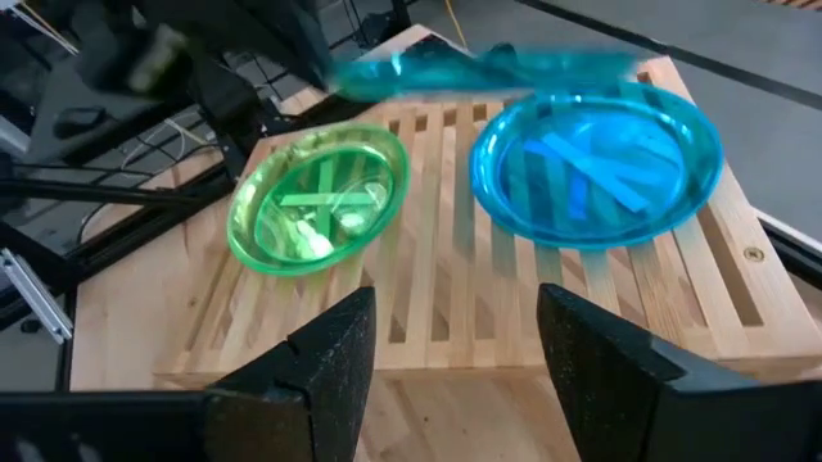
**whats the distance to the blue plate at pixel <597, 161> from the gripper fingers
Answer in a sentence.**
Measured at the fingertips, my distance to the blue plate at pixel <597, 161> is 229 millimeters.

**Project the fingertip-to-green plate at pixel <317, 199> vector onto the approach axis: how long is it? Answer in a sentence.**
To be level with the green plate at pixel <317, 199>, the gripper must still advance 245 millimeters.

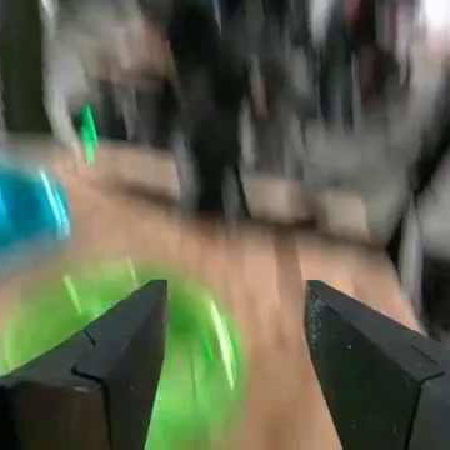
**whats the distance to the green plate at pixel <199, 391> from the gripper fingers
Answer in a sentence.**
Measured at the fingertips, my distance to the green plate at pixel <199, 391> is 184 millimeters.

